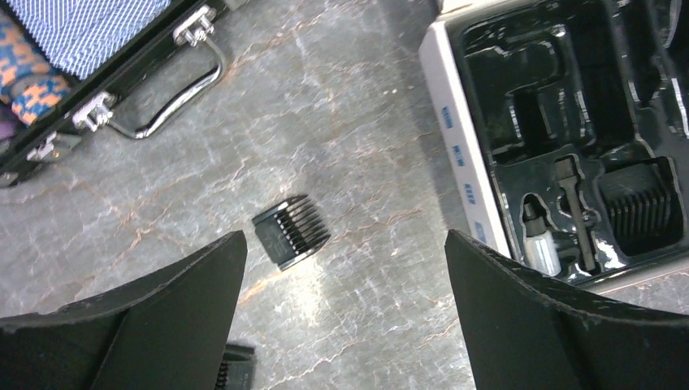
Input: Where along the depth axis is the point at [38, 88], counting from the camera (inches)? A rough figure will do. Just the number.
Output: 9
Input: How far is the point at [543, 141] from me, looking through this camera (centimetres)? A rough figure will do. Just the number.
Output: 26
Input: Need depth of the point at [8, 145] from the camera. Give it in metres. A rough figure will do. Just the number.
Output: 0.25
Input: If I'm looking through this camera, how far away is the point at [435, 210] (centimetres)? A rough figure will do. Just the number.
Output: 29
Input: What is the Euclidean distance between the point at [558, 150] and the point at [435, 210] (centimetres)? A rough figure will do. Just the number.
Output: 10
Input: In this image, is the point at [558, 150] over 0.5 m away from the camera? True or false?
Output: False
